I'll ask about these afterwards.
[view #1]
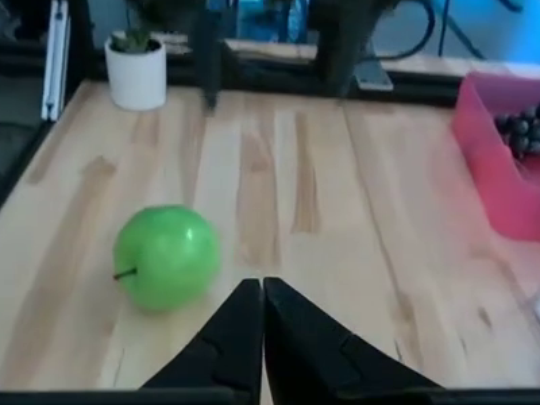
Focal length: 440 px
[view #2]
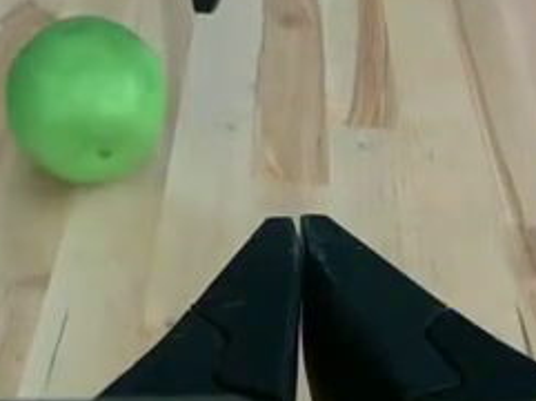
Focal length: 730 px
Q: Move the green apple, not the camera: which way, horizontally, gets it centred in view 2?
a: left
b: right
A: b
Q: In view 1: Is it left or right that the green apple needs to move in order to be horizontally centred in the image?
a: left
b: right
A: b
